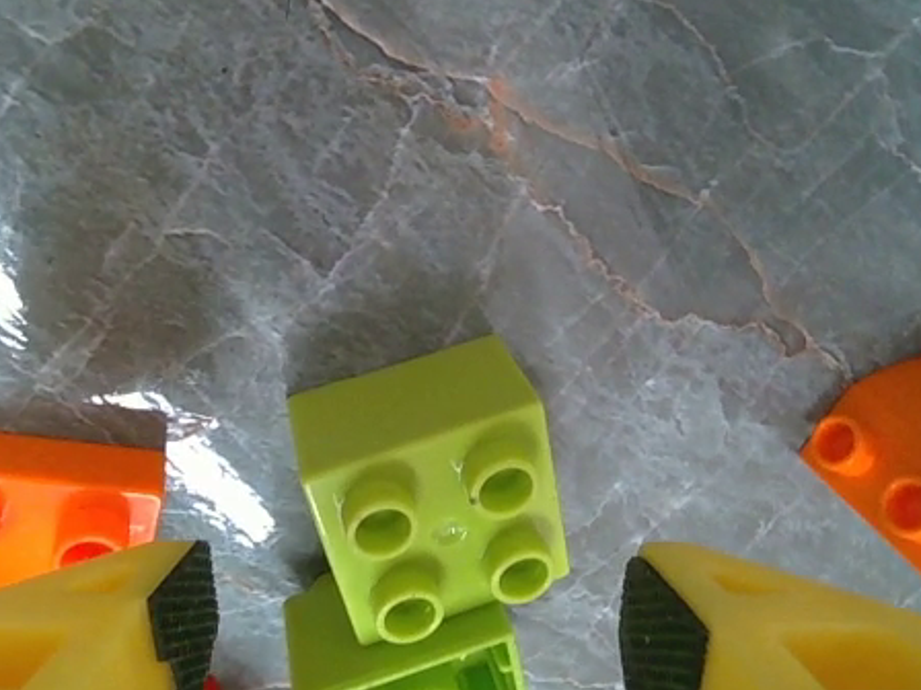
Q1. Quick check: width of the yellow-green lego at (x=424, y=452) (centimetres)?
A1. 3.1

